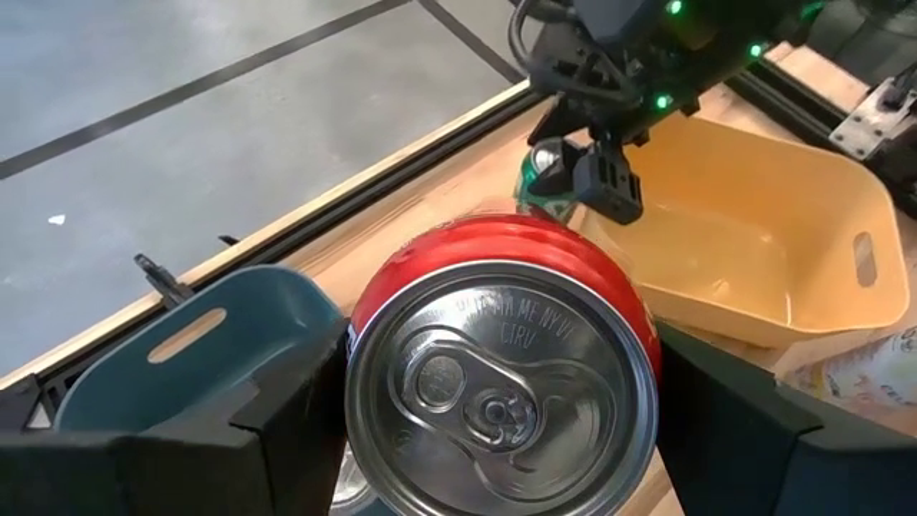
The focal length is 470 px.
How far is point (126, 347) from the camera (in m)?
0.32
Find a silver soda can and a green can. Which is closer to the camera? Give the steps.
Silver soda can: at (502, 407), depth ≈ 7.6 cm
Green can: at (542, 155), depth ≈ 38.5 cm
Compare the depths: 7.6 < 38.5
Closer to the camera: silver soda can
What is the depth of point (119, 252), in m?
1.37
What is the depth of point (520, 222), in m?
0.08
